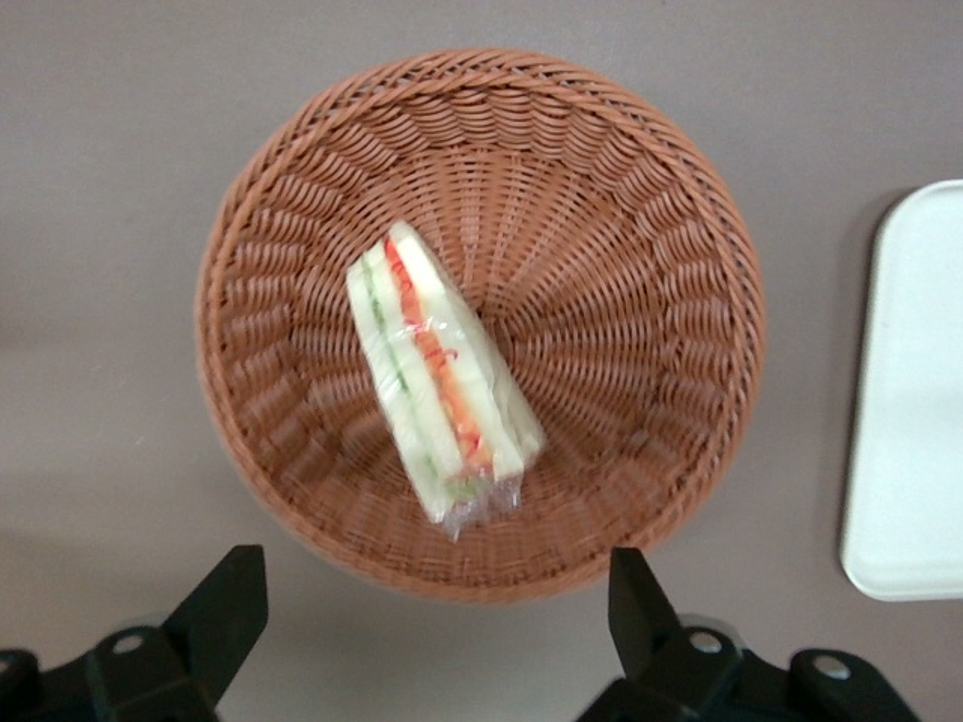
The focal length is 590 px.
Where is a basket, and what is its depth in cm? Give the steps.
Location: (583, 226)
Opposite edges: (197, 325), (762, 325)
Span in pixels = 762 - 197 = 565 px
Real span ≈ 28.6 cm
Distance from the camera = focal length · real span / span in pixels = 590 · 28.6 / 565 = 29.9 cm
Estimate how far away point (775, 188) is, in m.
0.326
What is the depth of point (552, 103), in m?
0.269
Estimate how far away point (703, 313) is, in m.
0.309
